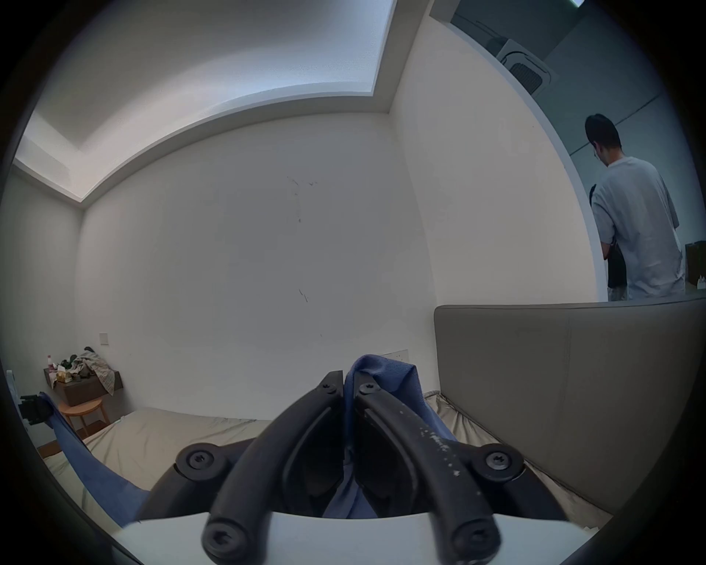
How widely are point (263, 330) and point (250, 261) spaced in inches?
14.02

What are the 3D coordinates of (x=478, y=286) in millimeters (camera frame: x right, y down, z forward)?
(475, 12, 701)

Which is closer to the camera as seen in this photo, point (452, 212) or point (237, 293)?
point (452, 212)

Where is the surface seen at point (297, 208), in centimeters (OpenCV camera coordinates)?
(-29.5, -39.6, 104.0)

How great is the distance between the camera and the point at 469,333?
686 mm

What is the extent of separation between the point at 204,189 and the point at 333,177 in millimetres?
815

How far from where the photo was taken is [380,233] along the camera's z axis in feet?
3.487

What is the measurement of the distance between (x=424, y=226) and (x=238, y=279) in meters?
1.032

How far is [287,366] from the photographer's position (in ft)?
3.130

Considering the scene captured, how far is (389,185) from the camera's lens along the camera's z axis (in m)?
1.100

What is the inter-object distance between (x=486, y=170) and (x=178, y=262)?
154.7cm

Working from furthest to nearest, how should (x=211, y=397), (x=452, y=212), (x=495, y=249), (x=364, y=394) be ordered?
(x=211, y=397), (x=452, y=212), (x=495, y=249), (x=364, y=394)

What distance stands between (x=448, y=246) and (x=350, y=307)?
1.794 ft

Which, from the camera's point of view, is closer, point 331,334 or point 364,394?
point 364,394

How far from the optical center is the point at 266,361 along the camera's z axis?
947 millimetres

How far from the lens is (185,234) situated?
3.174 ft

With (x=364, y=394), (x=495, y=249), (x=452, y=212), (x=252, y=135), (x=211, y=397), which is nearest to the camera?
(x=364, y=394)

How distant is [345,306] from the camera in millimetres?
1010

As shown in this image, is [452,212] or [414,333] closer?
[452,212]

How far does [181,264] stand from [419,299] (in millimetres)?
1358

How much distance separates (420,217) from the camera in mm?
1094

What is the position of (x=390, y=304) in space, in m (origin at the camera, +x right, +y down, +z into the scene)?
(0.188, 0.108, 1.029)

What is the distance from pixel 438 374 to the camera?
3.281 ft
